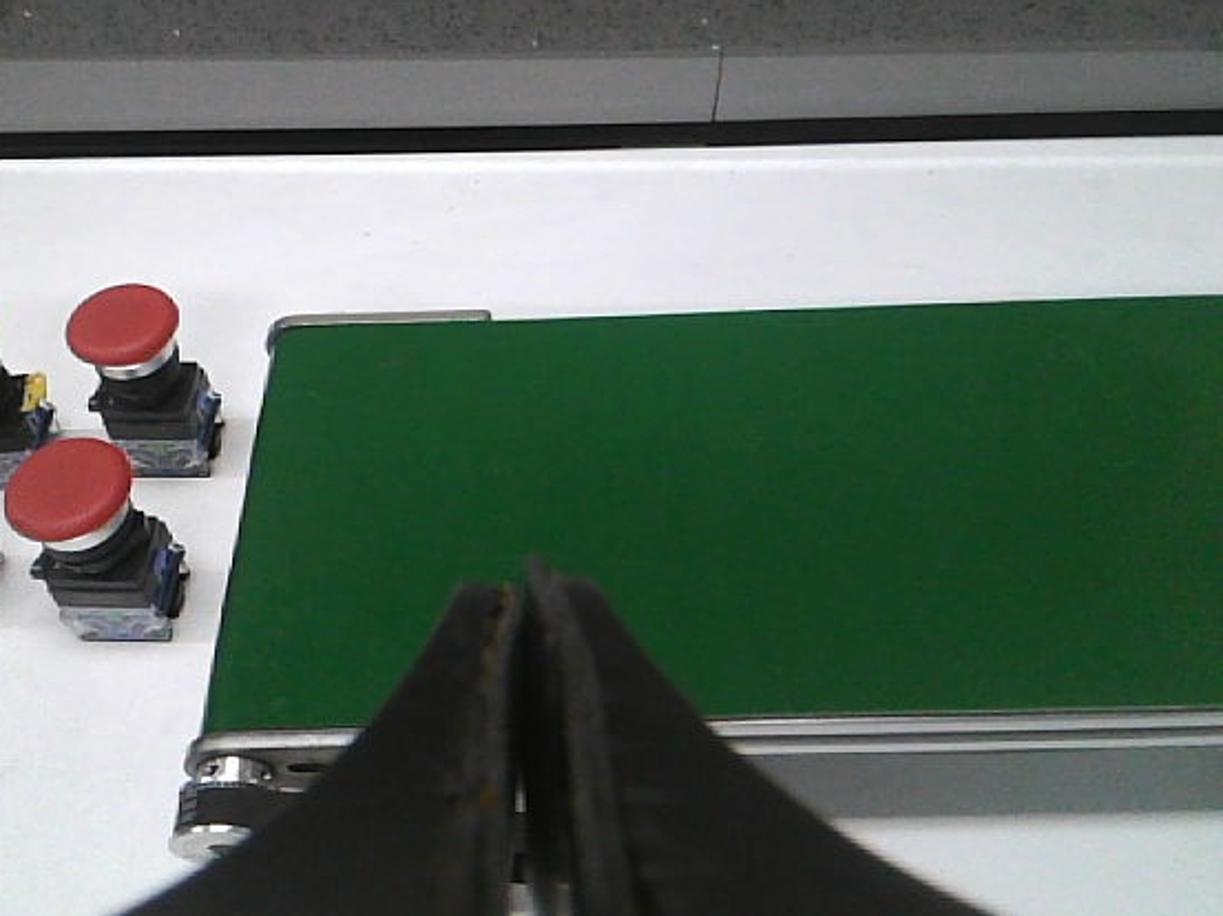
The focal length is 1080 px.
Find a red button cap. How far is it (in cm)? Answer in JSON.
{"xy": [124, 324], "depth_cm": 37.7}
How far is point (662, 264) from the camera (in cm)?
49.9
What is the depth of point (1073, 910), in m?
0.315
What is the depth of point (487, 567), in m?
0.318
